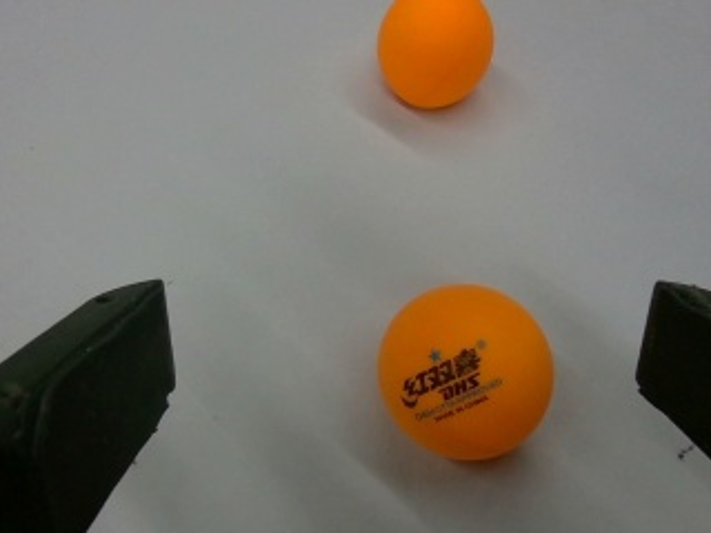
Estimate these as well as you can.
Operator: Which one is less deep in the scene, the point at (396, 267) or the point at (154, 483)?
Robot: The point at (154, 483).
Operator: Please compute the straight-line distance between the point at (285, 494) and the point at (581, 292). Report lengths in inches. Roughly is fine. Don't use digits.
Robot: Four inches.
Operator: Where along the depth axis is the point at (245, 27), counting from the camera, in inches? Roughly is fine. Don't use digits.
Robot: Eight inches.
Operator: Guess how far the point at (285, 494) is from the lens. Report lengths in inches. Roughly is fine. Don't use digits.
Robot: Five inches.
Operator: Tell me the distance from the viewpoint to the point at (341, 336). Report lengths in inches. Roughly is fine. Don't use digits.
Robot: Five inches.
Operator: What's the range from the camera to the point at (581, 292), in inches? Roughly is fine. Don't use digits.
Robot: Six inches.
Operator: How far from the camera would you say the point at (629, 269) is, in inches? Roughly is fine. Don't use digits.
Robot: Six inches.
